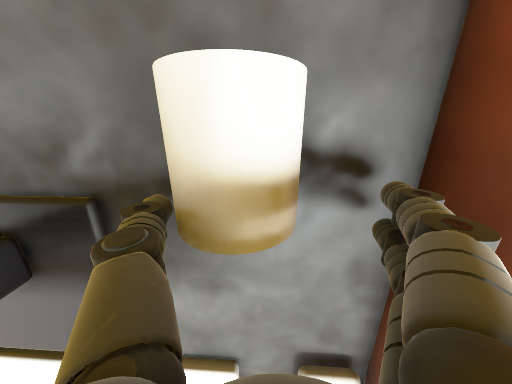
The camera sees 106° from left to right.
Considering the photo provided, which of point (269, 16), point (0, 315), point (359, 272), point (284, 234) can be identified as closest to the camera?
point (284, 234)

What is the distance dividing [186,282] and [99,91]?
218 millimetres

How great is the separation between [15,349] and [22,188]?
0.280 m

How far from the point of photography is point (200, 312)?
0.835ft

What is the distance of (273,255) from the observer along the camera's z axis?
0.714 feet

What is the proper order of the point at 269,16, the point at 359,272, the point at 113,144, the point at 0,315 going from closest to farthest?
the point at 269,16
the point at 113,144
the point at 359,272
the point at 0,315

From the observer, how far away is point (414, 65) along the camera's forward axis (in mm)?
150

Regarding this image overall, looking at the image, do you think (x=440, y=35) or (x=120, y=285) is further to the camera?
(x=440, y=35)

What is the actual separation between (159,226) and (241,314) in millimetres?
199

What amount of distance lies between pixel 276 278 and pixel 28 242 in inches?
10.97

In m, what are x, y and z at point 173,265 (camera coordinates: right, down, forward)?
(-0.098, 0.088, 0.231)

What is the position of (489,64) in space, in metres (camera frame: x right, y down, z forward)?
(0.146, -0.080, 0.121)

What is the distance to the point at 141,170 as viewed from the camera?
0.632ft

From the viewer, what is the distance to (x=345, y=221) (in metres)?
0.198

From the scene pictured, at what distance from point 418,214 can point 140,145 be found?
0.708 ft

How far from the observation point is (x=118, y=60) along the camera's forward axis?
0.161 m

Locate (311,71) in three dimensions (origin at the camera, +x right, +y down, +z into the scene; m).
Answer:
(0.045, -0.097, 0.156)

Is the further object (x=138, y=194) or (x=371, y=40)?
(x=138, y=194)

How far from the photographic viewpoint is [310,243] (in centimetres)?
21.0

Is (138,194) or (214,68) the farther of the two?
(138,194)

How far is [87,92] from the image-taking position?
0.560ft

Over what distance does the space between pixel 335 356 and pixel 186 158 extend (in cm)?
33.2

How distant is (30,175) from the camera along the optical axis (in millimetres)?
201
